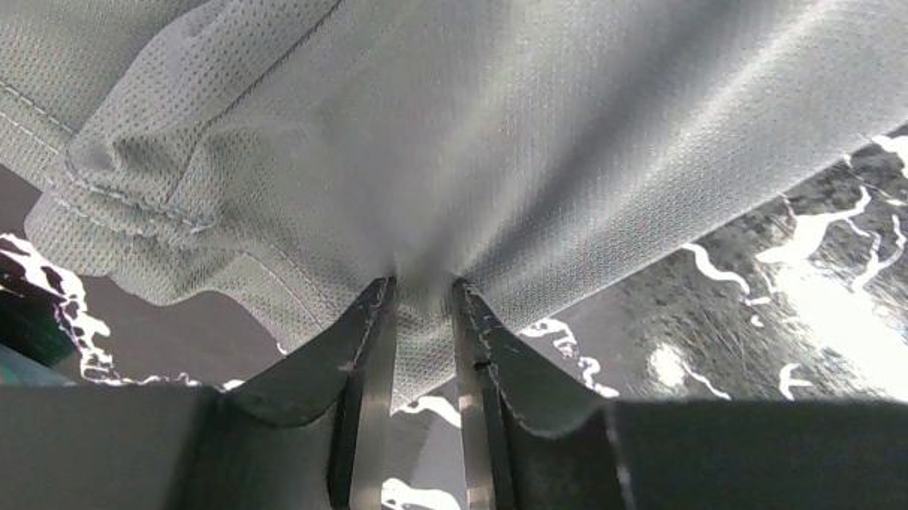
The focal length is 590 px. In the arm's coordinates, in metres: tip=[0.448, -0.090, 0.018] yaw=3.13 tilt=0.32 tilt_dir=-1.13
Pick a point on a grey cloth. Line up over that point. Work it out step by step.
Grey cloth: pixel (281, 81)
Going straight down, the gripper lands at: (424, 296)
Error right in the picture ≈ -0.027 m
Error up in the picture ≈ 0.059 m
Picture right, in the arm's axes = (cos(yaw), sin(yaw)) = (cos(3.13), sin(3.13)) = (-1.000, 0.012)
Picture up, in the arm's axes = (-sin(yaw), cos(yaw)) = (-0.012, -1.000)
Move = error right × picture right + error up × picture up = -0.027 × (-1.000, 0.012) + 0.059 × (-0.012, -1.000) = (0.026, -0.059) m
Goal = tip + move = (0.448, -0.090) + (0.026, -0.059) = (0.474, -0.149) m
Distance to move = √(0.026² + (-0.059)²) = 0.064 m
Lined up already (within 0.02 m)? 0.064 ≥ 0.02, so no
